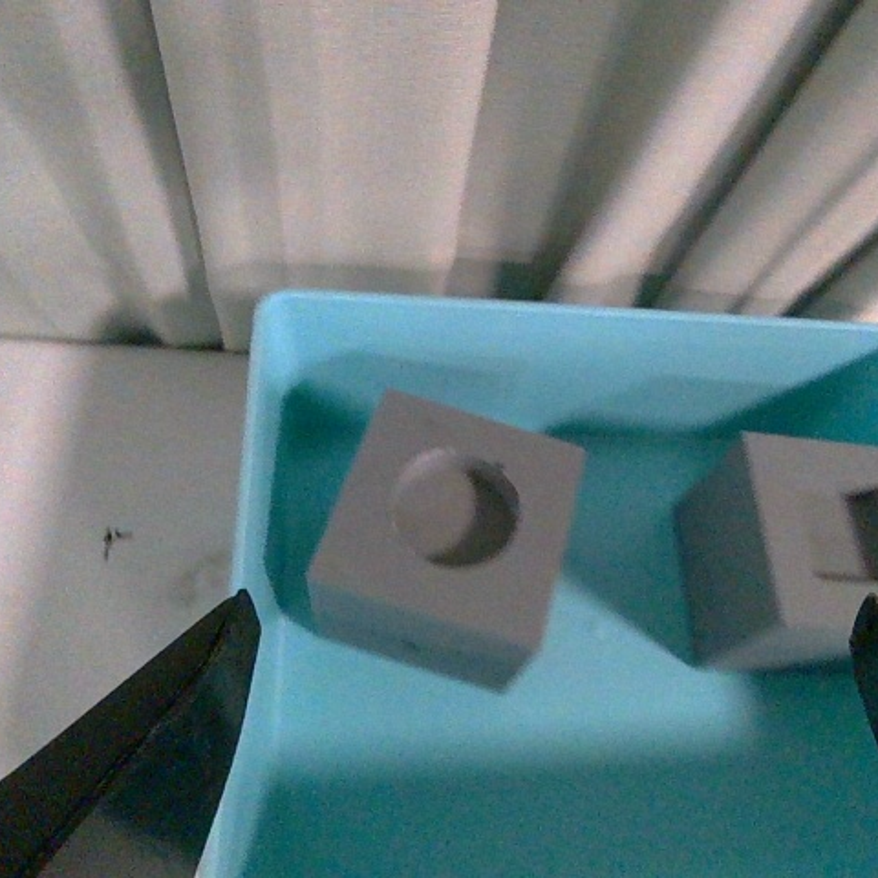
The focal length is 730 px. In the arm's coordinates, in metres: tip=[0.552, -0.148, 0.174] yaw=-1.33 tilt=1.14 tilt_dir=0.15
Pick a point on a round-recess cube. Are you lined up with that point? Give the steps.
Round-recess cube: at (450, 535)
Spot straight below the gripper: (365, 833)
Offset right in the image ≈ 0.017 m
Offset up in the image ≈ 0.097 m
Image right, in the arm's axes = (cos(yaw), sin(yaw)) = (cos(-1.33), sin(-1.33)) = (0.238, -0.971)
Image up, in the arm's axes = (-sin(yaw), cos(yaw)) = (0.971, 0.238)
Move = offset right × image right + offset up × image up = 0.017 × (0.238, -0.971) + 0.097 × (0.971, 0.238) = (0.098, 0.007) m
Target = tip + move = (0.552, -0.148) + (0.098, 0.007) = (0.650, -0.141) m
Length of the move = √(0.098² + 0.007²) = 0.098 m
Lined up (within 0.02 m)? 0.098 ≥ 0.02, so no
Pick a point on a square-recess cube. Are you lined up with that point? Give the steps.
Square-recess cube: at (822, 551)
Spot straight below the gripper: (365, 833)
Offset right in the image ≈ 0.181 m
Offset up in the image ≈ 0.107 m
Image right, in the arm's axes = (cos(yaw), sin(yaw)) = (cos(-1.33), sin(-1.33)) = (0.238, -0.971)
Image up, in the arm's axes = (-sin(yaw), cos(yaw)) = (0.971, 0.238)
Move = offset right × image right + offset up × image up = 0.181 × (0.238, -0.971) + 0.107 × (0.971, 0.238) = (0.147, -0.150) m
Target = tip + move = (0.552, -0.148) + (0.147, -0.150) = (0.699, -0.298) m
Length of the move = √(0.147² + (-0.150)²) = 0.210 m
Lined up (within 0.02 m)? 0.210 ≥ 0.02, so no
